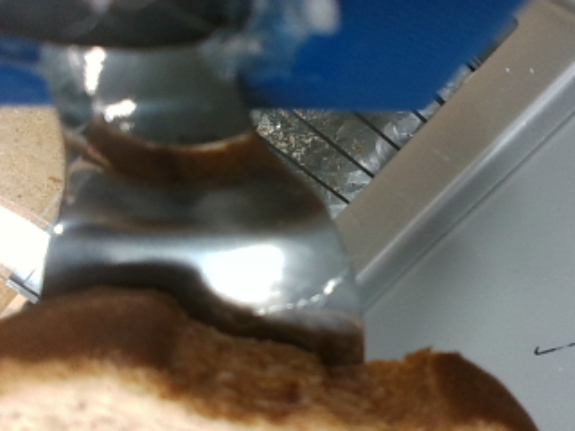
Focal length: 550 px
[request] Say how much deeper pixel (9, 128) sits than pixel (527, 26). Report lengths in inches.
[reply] ~8.5 inches
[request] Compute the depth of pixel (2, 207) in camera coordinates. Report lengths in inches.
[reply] ~15.2 inches
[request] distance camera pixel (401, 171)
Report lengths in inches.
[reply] ~6.3 inches
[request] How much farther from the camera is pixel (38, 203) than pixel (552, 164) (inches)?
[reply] ~9.7 inches
